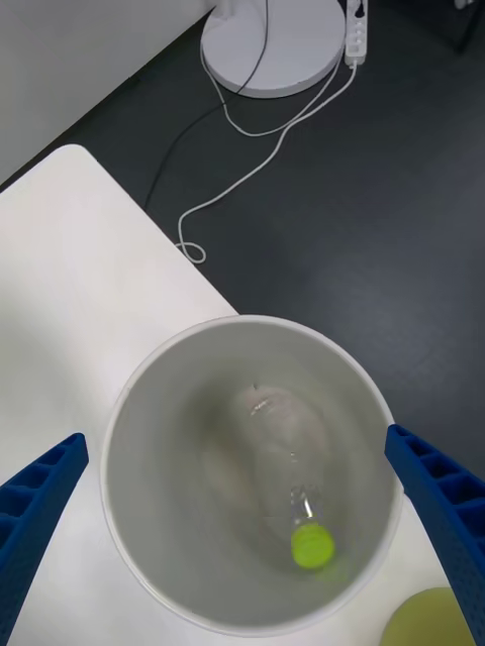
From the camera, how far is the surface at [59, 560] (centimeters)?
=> About 48.5 cm.
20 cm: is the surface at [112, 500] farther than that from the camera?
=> yes
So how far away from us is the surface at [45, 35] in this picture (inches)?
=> Estimated at 50.1 in.
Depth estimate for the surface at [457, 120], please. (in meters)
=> Maybe 1.401 m.
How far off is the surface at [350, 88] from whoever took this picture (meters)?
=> Looks like 1.494 m.
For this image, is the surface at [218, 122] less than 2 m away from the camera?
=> yes
